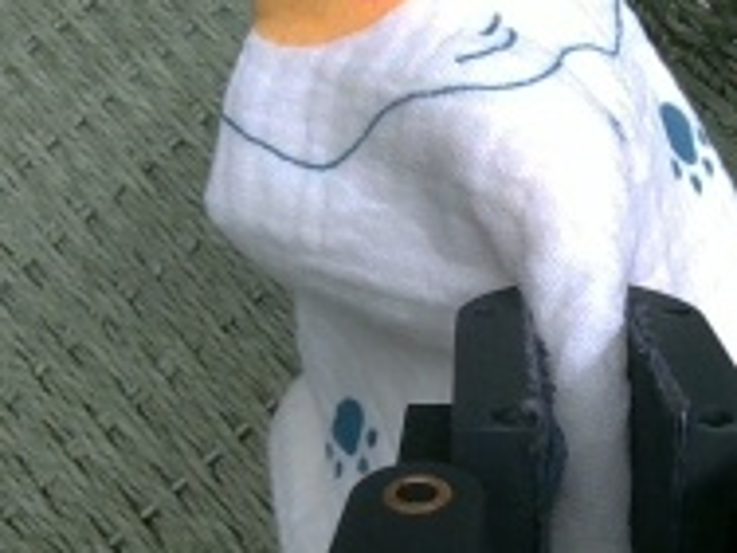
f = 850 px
What's the depth to the white cloth at [491, 166]? -> I'd say 0.102m.
What's the depth to the spot at [170, 170]? -> I'd say 0.250m.
What's the depth to the spot at [268, 150]? -> I'd say 0.137m.
What's the depth to the spot at [476, 213]? -> I'd say 0.108m.
What's the depth to the spot at [64, 488]? -> I'd say 0.236m.
